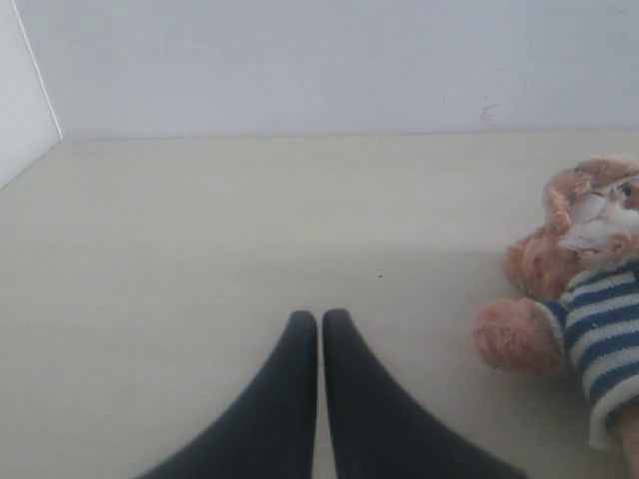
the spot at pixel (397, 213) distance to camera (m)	0.508
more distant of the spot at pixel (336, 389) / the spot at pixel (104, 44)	spot at pixel (104, 44)
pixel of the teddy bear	(589, 290)
